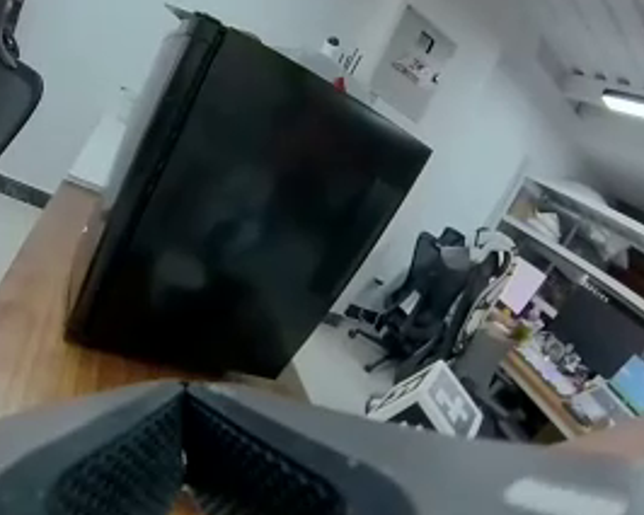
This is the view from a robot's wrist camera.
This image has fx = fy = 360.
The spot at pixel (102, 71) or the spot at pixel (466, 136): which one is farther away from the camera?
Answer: the spot at pixel (466, 136)
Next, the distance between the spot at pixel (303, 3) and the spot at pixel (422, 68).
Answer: 0.85 meters
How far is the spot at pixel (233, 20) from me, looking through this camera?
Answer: 1.70 meters
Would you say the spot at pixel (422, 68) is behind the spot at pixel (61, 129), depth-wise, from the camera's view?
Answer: yes
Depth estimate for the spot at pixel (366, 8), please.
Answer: 2.02 meters
